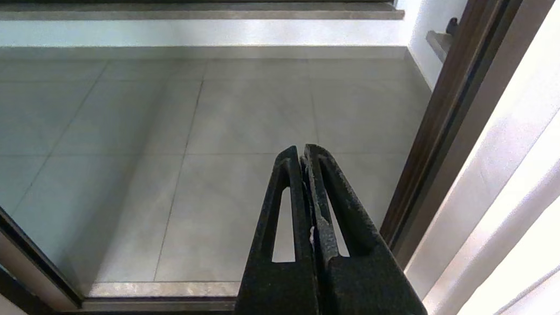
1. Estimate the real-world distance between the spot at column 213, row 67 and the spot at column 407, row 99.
1.04 m
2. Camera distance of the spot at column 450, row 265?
0.57 m
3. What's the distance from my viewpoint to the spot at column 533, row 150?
0.39 m
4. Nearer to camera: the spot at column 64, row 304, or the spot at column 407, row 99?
the spot at column 64, row 304
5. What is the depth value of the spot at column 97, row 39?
1.96 m
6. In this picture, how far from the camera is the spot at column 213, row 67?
1.92 m
